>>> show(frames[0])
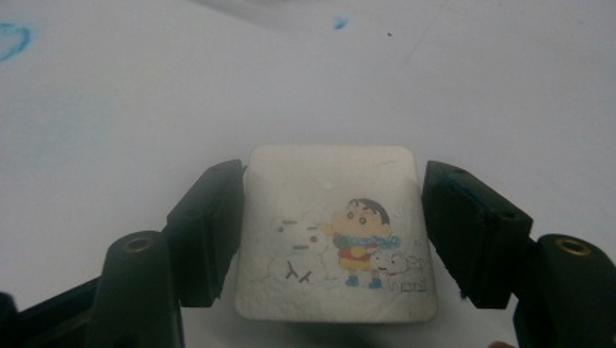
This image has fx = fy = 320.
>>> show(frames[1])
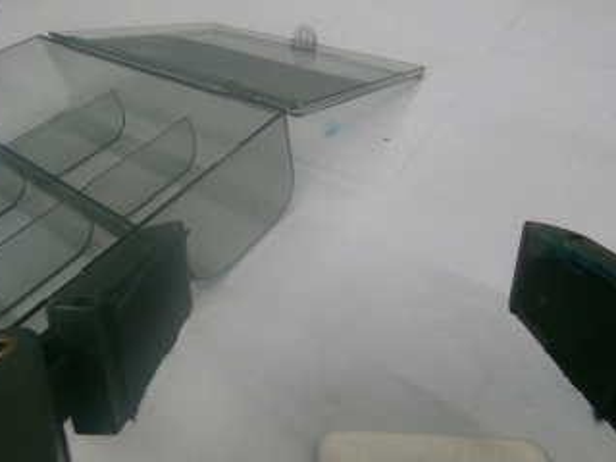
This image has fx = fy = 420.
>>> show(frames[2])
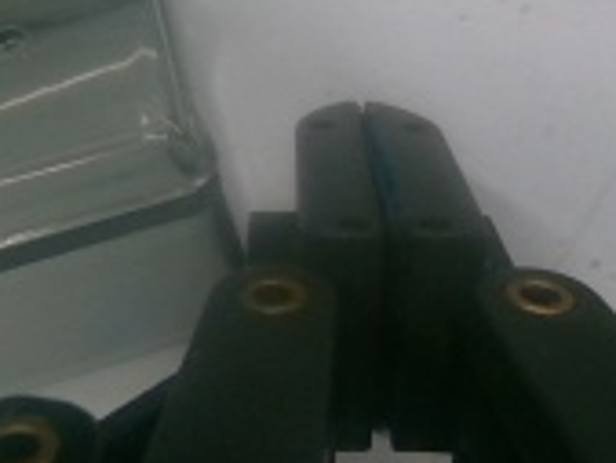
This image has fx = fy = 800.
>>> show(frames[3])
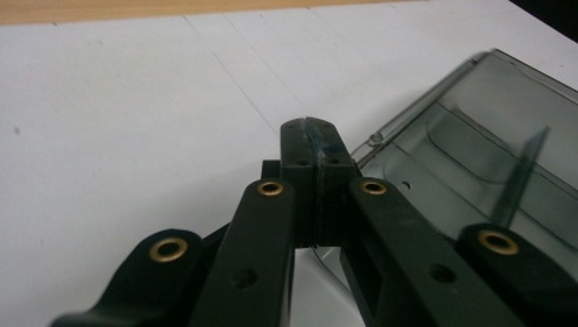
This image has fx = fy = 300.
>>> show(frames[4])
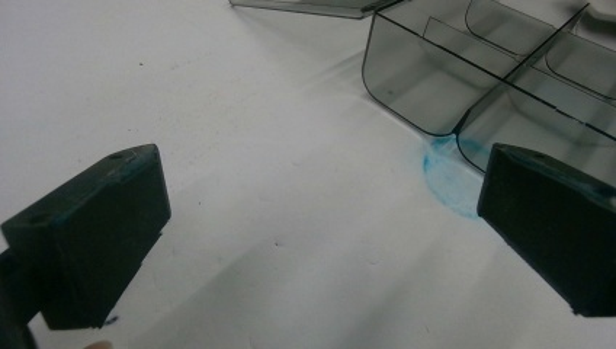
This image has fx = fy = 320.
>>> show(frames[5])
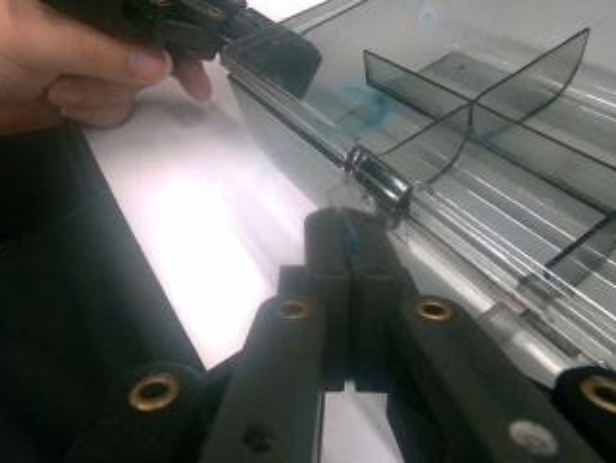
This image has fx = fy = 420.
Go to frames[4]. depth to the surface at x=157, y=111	16.0 centimeters.
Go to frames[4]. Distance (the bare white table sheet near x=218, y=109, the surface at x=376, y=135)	8.3 centimeters.
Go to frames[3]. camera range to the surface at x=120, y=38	18.9 centimeters.
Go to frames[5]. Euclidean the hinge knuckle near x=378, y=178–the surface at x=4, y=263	25.4 centimeters.
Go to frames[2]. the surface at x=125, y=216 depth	10.5 centimeters.
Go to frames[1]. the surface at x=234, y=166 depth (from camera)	14.2 centimeters.
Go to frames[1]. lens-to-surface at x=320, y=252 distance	16.2 centimeters.
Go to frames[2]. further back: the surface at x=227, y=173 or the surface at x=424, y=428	The surface at x=227, y=173.
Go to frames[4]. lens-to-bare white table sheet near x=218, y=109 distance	16.4 centimeters.
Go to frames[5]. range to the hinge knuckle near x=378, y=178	10.5 centimeters.
